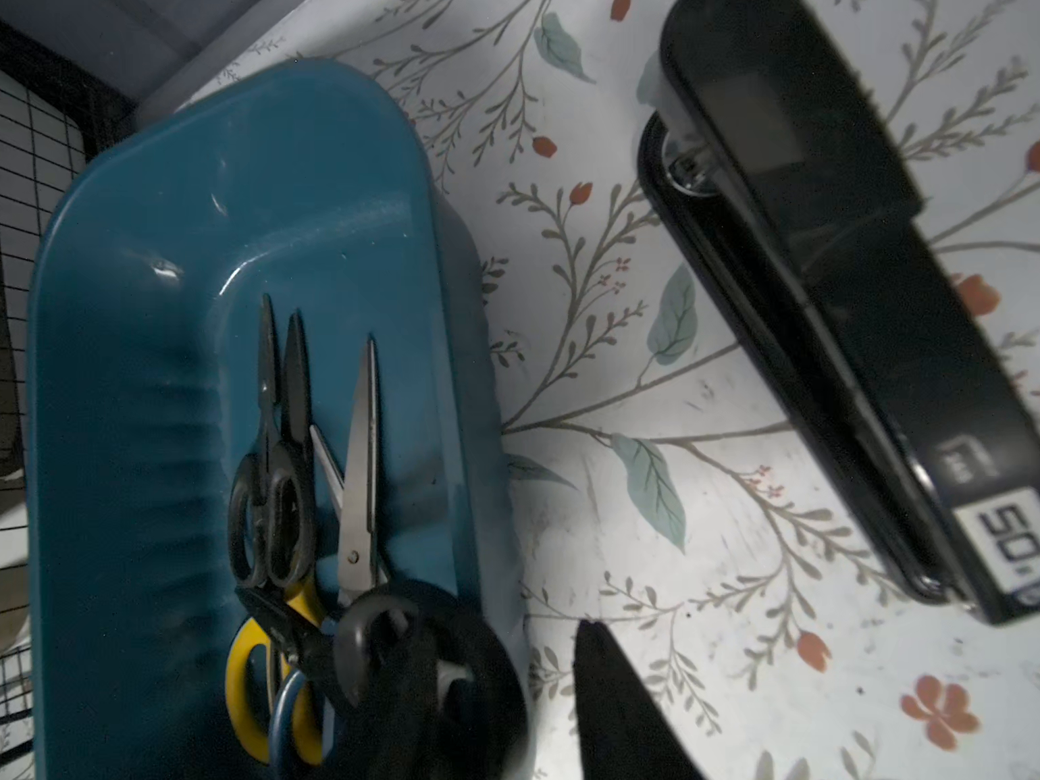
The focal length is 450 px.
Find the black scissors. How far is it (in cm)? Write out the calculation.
Position in the image: (271, 497)
Opposite edges: (271, 305), (271, 583)
Size in pixels = 583 - 305 = 278 px
Actual size: about 11.1 cm
Distance from the camera = focal length * actual size / size in pixels = 450 * 11.1 / 278 = 18.0 cm
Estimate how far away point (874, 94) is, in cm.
13.4
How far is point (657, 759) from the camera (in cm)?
6.1
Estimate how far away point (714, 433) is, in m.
0.146
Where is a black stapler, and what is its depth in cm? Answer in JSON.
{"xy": [781, 190], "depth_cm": 9.4}
